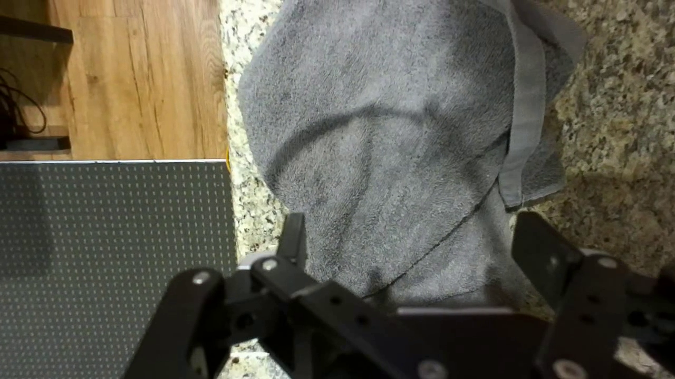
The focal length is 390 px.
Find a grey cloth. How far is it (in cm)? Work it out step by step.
Position in the image: (385, 85)
Edges: (252, 152), (553, 152)
Span in the image = 553 - 252 = 301 px
True span ~ 26.5 cm
Depth = focal length * true span / span in the image = 390 * 26.5 / 301 = 34.3 cm
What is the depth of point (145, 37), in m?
1.16
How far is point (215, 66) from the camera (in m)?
1.18
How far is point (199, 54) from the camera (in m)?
1.17
